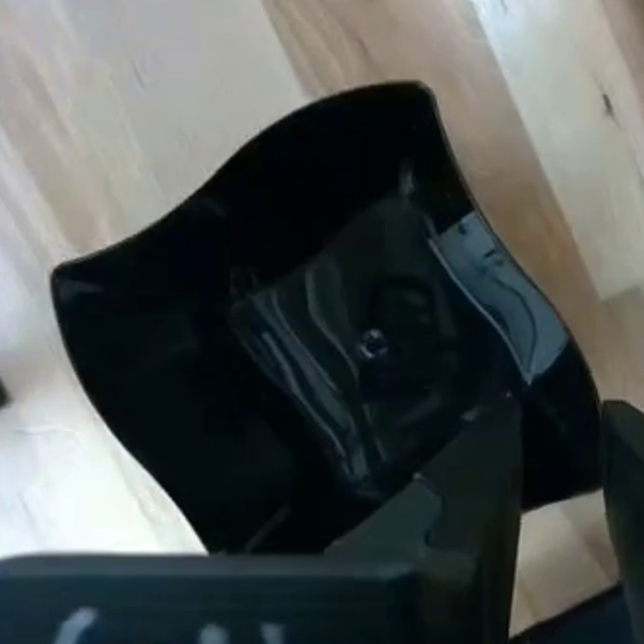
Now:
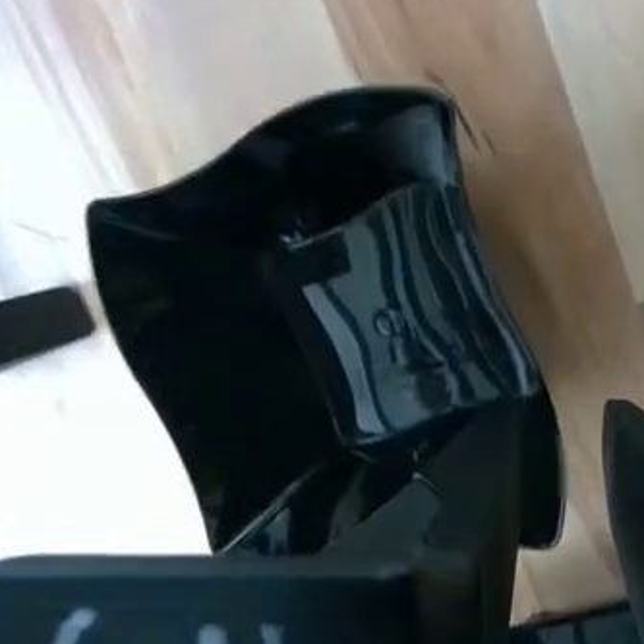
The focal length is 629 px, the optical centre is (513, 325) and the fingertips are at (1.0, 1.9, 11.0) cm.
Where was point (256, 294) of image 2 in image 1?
[220, 344]
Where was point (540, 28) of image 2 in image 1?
[494, 64]
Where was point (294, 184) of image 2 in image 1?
[276, 206]
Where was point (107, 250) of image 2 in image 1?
[73, 314]
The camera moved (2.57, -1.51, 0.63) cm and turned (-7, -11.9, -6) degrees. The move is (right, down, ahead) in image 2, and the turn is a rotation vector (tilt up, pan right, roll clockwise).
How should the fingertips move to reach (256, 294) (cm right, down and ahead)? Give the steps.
Match in image 1: (220, 344)
Lens distortion: small
With the camera's turn undone = (220, 344) rotated by (7, 11.9, 6) degrees = (369, 246)
Disparity in x = 369 - 256 = 113 px
Pixels from centre = 369 - 513 = -144 px
Depth = (focal length * move right - pixels from centre * move ahead) / disparity = (629 * 2.57 - (-144) * 0.63) / 113 = (1616.53 - (-90.72)) / 113 = 1707.25 / 113 = 15.1 cm
Right of the camera = (x - centre x) * depth / focal length = (256 - 513) * 15.1 / 629 = -6.2 cm
Down from the camera = (y - centre y) * depth / focal length = (294 - 325) * 15.1 / 629 = -0.7 cm
Offset = (right, down, depth) - fingertips = (-6.2, -0.7, 15.1) - (1.0, 1.9, 11.0) = (-7.2, -2.6, 4.1) cm
Between the fingers? no
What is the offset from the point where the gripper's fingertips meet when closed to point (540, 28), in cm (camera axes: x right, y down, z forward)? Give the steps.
Match in image 1: (494, 64)
Lens distortion: small
With the camera's turn undone = (494, 64) rotated by (7, 11.9, 6) degrees = (663, -32)
Disparity in x = 663 - 540 = 123 px
Pixels from centre = 663 - 513 = 150 px
Depth = (focal length * move right - pixels from centre * move ahead) / disparity = (629 * 2.57 - 150 * 0.63) / 123 = (1616.53 - 94.5) / 123 = 1522.03 / 123 = 12.4 cm
Right of the camera = (x - centre x) * depth / focal length = (540 - 513) * 12.4 / 629 = 0.5 cm
Down from the camera = (y - centre y) * depth / focal length = (28 - 325) * 12.4 / 629 = -5.9 cm
Offset = (right, down, depth) - fingertips = (0.5, -5.9, 12.4) - (1.0, 1.9, 11.0) = (-0.5, -7.8, 1.4) cm
Between the fingers? no
